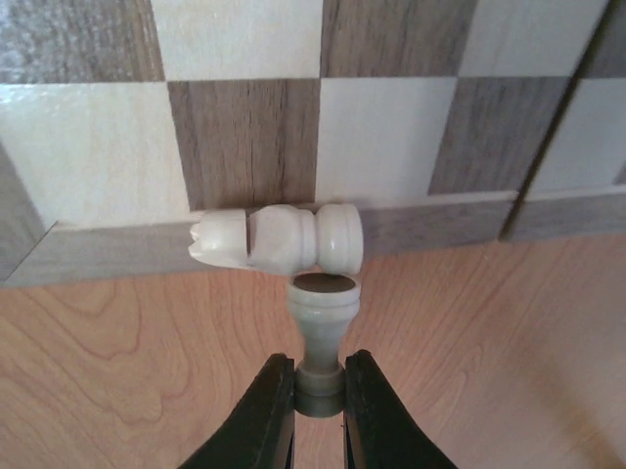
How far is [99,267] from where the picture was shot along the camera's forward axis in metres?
0.10

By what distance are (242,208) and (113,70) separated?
0.127 feet

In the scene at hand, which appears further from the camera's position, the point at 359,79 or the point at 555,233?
the point at 555,233

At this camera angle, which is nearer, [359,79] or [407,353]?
[359,79]

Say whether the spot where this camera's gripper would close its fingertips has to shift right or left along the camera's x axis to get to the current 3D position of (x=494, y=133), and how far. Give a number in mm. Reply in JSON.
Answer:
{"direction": "right", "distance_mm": 43}

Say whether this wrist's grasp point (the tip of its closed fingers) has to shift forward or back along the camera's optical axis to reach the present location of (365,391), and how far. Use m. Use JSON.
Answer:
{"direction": "back", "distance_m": 0.028}

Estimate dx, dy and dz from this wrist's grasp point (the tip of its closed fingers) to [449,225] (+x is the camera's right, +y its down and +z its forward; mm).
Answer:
(38, -36, 14)

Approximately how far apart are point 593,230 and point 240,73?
11.8 centimetres

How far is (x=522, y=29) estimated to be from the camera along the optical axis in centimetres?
7.7

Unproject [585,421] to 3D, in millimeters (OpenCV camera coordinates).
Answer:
(235, 162, 327)

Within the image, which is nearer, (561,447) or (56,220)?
(56,220)

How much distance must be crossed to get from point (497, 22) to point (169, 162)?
73 millimetres

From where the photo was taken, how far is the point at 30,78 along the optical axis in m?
0.07

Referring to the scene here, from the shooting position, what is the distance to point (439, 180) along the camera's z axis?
9.8 cm

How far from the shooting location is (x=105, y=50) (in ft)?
0.22

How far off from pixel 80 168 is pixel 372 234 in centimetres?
7.1

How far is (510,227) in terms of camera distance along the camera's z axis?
11.4 centimetres

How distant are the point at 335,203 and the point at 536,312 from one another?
0.16m

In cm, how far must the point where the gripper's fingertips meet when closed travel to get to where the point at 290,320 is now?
7.1

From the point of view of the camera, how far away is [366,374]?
2.88 inches

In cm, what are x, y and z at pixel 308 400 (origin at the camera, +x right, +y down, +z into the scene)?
(-0.1, 3.6, 8.4)

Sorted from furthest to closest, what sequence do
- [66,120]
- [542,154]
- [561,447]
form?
[561,447]
[542,154]
[66,120]

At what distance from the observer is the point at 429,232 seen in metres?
0.11

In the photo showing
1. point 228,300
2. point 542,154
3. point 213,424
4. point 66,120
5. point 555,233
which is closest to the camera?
point 66,120

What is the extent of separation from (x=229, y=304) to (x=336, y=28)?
0.11m

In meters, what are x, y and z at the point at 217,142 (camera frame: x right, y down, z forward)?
(-0.020, -0.019, 0.081)

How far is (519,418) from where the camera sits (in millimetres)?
295
